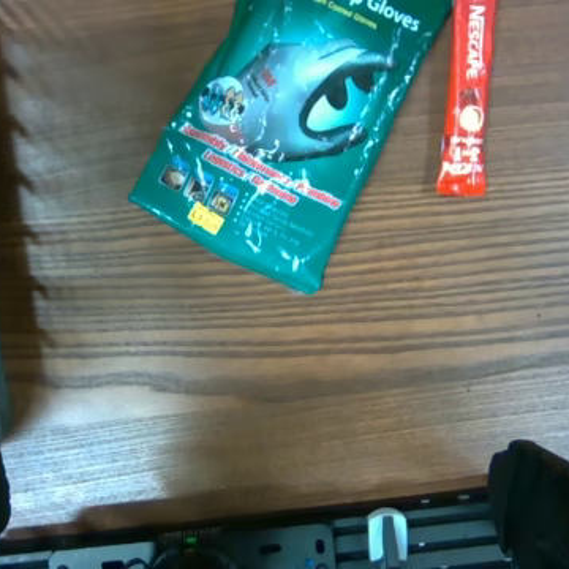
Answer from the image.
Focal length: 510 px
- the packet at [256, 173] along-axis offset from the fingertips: 26 centimetres.
